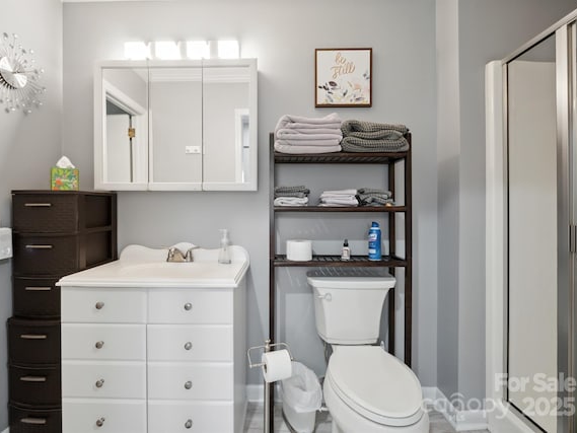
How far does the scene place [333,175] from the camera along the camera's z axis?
2062 mm

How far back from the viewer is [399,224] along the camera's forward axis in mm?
2077

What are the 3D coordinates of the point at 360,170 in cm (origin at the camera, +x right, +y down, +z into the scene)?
(44, -28, 206)

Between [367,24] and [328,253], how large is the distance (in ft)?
4.64

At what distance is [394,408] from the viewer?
1265 millimetres

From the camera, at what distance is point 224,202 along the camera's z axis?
2.05m

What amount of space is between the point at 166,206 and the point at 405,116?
1573mm

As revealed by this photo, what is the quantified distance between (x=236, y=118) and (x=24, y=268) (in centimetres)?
135

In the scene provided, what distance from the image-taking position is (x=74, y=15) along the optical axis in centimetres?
202

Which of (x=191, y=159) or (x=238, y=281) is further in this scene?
(x=191, y=159)

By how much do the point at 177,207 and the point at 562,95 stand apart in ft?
6.58

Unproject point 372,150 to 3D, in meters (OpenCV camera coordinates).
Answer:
(0.43, -0.34, 1.75)

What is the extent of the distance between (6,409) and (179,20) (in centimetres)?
233

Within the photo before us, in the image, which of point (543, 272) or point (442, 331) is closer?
point (543, 272)

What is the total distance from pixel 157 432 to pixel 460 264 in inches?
67.9

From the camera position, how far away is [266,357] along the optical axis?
1221 mm

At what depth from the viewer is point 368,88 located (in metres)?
2.03

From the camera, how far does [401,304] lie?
209 cm

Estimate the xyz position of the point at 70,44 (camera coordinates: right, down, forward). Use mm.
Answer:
(-1363, -1076, 2024)

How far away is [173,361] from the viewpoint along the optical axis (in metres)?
1.49
